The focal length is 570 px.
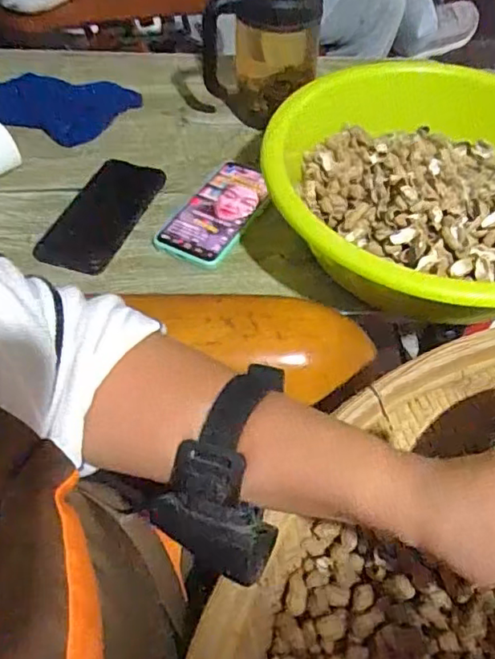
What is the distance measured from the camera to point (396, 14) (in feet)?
3.535

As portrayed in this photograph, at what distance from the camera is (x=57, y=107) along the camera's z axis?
0.726 metres

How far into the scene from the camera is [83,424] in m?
0.316

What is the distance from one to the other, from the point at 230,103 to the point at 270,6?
170mm

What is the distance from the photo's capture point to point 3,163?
0.663 metres

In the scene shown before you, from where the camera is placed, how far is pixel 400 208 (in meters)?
0.504

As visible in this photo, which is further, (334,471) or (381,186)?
(381,186)

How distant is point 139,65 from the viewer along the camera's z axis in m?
0.817

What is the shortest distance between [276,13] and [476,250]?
344 mm

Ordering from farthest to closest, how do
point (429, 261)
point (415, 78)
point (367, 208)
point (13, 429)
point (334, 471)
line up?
point (415, 78) → point (367, 208) → point (429, 261) → point (334, 471) → point (13, 429)

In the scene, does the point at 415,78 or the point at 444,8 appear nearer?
the point at 415,78

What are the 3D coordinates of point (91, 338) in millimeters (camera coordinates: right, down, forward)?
(-83, 4, 315)

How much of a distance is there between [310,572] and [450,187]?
348 millimetres

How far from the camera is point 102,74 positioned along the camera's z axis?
0.825m

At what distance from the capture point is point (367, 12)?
1.051 meters

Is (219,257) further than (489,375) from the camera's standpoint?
Yes

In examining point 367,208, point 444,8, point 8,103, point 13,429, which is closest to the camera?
point 13,429

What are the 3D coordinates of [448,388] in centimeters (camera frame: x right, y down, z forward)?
(15.2, 4.3, 42.1)

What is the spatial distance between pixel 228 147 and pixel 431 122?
0.245 m

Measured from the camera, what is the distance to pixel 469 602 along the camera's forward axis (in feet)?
1.173

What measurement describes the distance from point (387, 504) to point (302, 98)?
45.3 centimetres

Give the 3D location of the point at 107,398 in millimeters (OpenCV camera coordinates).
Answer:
(-72, 36, 310)

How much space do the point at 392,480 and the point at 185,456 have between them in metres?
0.105
